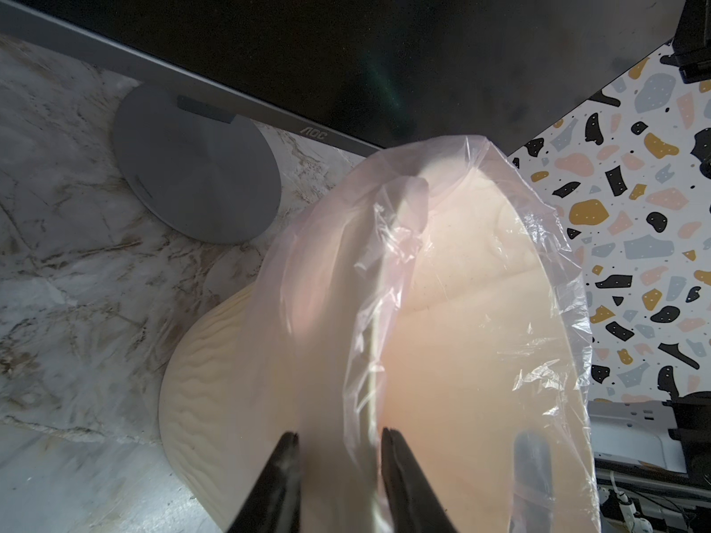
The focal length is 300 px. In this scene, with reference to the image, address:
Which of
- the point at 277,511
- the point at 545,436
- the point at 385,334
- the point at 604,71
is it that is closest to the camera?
the point at 277,511

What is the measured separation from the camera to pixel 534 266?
244 millimetres

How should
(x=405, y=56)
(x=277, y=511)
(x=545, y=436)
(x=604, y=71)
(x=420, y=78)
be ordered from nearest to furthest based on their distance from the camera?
(x=277, y=511) < (x=405, y=56) < (x=420, y=78) < (x=545, y=436) < (x=604, y=71)

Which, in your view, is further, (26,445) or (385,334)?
(26,445)

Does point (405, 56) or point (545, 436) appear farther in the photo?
point (545, 436)

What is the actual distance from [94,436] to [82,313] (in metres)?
0.099

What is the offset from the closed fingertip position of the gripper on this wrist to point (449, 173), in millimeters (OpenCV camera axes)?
(45, -92, 42)

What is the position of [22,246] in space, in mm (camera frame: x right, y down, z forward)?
(-274, -16, 236)

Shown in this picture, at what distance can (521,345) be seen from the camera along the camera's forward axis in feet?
0.864

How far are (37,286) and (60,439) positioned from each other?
0.118 metres

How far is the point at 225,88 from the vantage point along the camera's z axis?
17.5 cm

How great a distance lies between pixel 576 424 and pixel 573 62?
11.49 inches

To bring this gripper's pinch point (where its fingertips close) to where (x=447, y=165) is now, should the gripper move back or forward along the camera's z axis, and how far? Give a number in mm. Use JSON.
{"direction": "forward", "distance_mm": 40}

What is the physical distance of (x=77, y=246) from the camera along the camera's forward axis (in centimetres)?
26.1

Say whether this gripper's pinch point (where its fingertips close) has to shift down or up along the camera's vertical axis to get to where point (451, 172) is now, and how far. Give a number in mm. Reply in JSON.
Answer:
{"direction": "up", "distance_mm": 93}

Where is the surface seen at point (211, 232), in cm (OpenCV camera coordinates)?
(-16.8, -3.7, 34.4)

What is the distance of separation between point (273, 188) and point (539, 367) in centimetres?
36.7

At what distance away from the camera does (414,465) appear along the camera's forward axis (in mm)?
76

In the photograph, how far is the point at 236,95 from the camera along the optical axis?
0.181 meters

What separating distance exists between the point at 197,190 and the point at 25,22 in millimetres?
228

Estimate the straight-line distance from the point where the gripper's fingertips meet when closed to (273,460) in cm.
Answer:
2.5

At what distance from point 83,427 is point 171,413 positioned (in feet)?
0.241

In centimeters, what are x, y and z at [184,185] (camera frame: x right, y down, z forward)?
(-19.3, -8.4, 33.3)

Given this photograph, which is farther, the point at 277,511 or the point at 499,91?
the point at 499,91

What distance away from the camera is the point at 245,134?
0.410 m

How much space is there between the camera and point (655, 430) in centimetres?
39.6

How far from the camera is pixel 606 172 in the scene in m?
0.627
